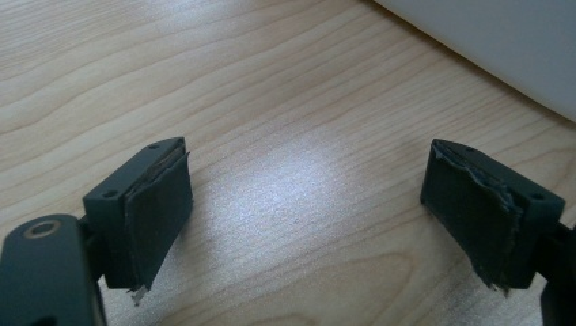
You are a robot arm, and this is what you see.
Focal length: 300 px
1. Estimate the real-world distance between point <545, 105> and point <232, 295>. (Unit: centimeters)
About 14.1 cm
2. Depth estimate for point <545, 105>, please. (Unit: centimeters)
About 12.0 cm
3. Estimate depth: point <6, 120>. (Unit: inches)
About 4.5 in
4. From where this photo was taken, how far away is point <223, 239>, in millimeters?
About 97 mm
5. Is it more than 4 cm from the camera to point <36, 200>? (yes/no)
Yes
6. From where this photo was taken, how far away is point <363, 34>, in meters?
About 0.139 m
